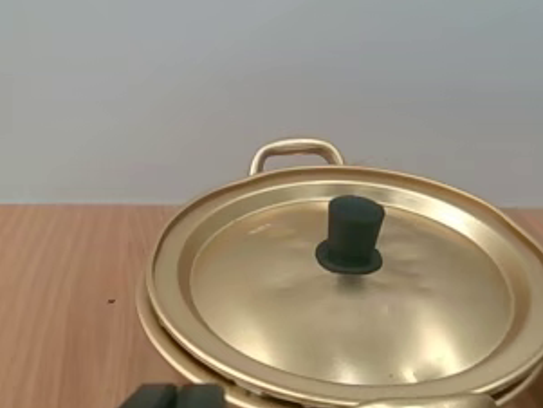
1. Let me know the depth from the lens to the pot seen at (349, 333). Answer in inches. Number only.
9.9
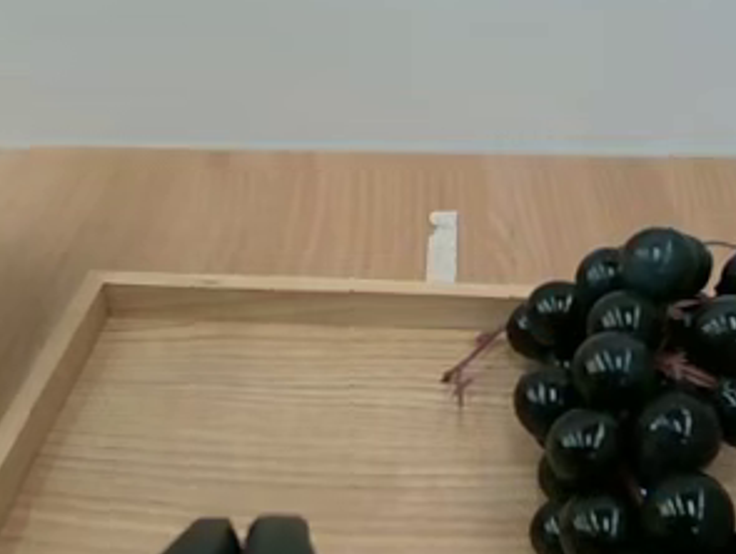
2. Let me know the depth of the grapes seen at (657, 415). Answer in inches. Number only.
9.2
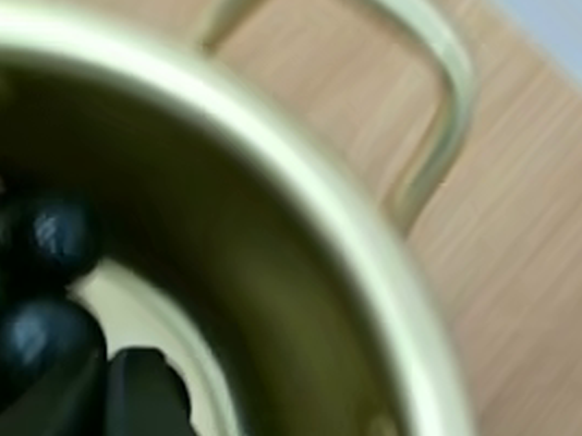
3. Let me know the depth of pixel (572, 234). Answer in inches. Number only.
9.8
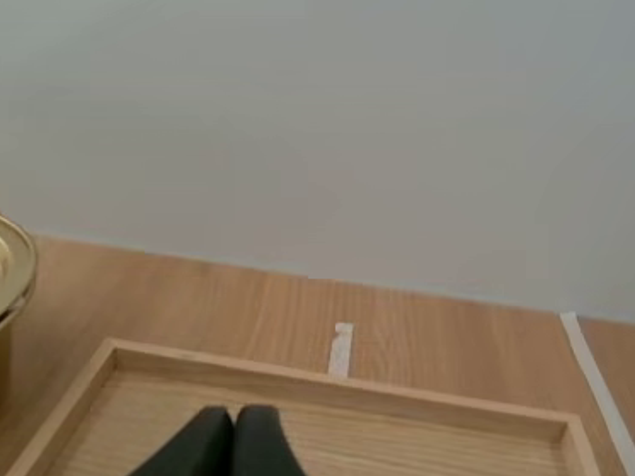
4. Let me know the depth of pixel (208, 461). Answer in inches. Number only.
3.6
